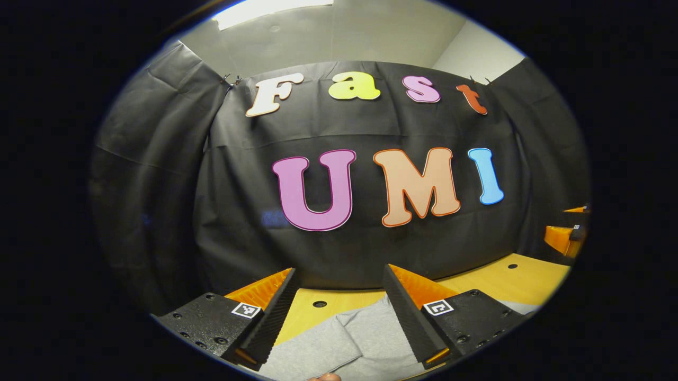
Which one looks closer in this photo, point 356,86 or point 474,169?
point 474,169

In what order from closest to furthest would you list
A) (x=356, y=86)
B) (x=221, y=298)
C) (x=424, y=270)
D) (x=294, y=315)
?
1. (x=221, y=298)
2. (x=294, y=315)
3. (x=424, y=270)
4. (x=356, y=86)

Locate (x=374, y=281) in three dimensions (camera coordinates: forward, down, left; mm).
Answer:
(555, 382, -138)

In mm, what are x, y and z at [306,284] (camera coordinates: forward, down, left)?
(607, 436, 132)

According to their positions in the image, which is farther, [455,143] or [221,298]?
[455,143]

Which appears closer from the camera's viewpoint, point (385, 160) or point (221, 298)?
point (221, 298)

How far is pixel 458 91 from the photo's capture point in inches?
23.59

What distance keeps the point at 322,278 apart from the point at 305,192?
0.386 m

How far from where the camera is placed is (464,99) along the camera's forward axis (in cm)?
58.8

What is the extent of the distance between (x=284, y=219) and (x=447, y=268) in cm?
68.7

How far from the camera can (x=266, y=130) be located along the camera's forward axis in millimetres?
633

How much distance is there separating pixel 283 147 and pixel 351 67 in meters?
0.627

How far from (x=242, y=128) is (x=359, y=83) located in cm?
60.2

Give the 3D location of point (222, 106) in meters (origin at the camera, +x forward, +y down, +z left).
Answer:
(0.631, -0.526, 0.617)

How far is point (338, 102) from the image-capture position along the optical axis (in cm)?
64.1

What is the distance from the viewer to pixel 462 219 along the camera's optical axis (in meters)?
0.529

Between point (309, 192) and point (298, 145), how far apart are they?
21.7cm

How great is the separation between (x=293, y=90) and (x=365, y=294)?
105.9 centimetres

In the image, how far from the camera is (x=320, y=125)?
62.7 centimetres

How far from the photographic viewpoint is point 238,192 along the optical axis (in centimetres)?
60.5

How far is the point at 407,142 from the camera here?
59.6 cm

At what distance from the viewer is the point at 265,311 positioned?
67mm

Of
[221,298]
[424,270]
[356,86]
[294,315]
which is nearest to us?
[221,298]
